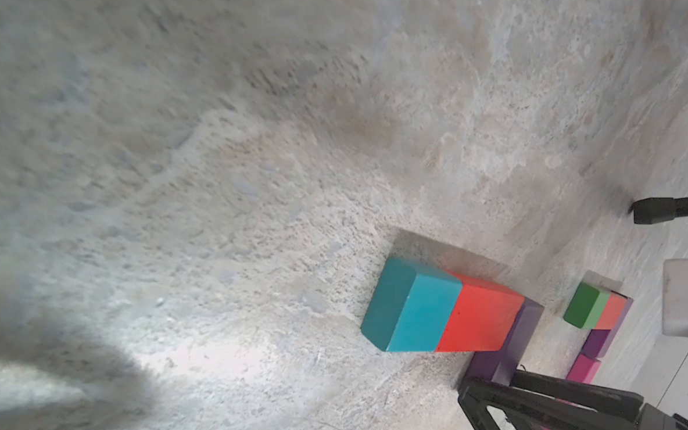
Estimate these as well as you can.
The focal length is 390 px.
(1) Point 338,267 closer than 90 millimetres to the lens?
Solution: no
(2) Point 635,83 closer than 390 millimetres to the lens?
Solution: yes
(3) Point 143,369 closer than 200 millimetres to the lens?
Solution: yes
(4) Point 168,28 closer than 40 millimetres to the lens?
Solution: no
(5) Point 118,207 closer than 47 millimetres to the lens?
Solution: no
(6) Point 397,362 closer than 60 millimetres to the lens?
Solution: no
(7) How far does the camera sit from point 629,136? A rough figure will do.
Solution: Point 629,136 appears at a camera distance of 228 millimetres.
